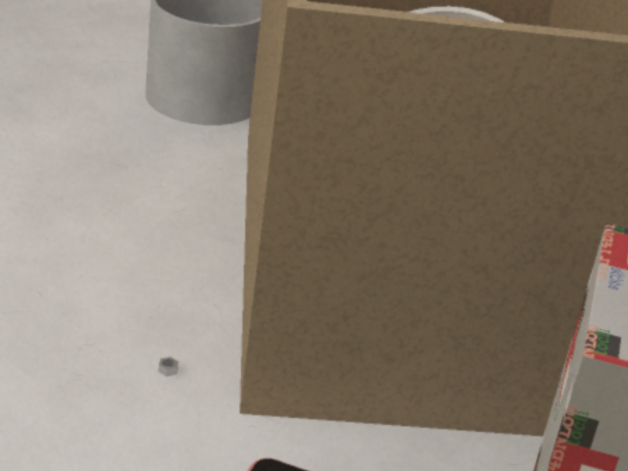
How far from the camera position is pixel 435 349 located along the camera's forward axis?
2.011 feet

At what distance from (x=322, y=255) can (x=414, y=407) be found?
4.12 inches

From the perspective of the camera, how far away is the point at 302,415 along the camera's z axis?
24.93 inches

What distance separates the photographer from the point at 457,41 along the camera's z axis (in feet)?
1.73

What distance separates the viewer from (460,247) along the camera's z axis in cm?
58.2

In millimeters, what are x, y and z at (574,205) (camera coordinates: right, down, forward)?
(120, -14, 571)

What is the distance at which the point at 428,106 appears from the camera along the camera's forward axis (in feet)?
1.78

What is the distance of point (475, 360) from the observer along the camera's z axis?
617 millimetres

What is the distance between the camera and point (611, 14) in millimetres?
702

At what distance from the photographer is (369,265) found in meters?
0.58

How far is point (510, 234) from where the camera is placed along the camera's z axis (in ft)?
1.90

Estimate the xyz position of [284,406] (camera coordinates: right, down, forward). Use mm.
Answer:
(-15, 87, 629)

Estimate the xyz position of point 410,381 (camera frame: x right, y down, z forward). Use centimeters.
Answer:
(4.8, 7.3, 62.3)
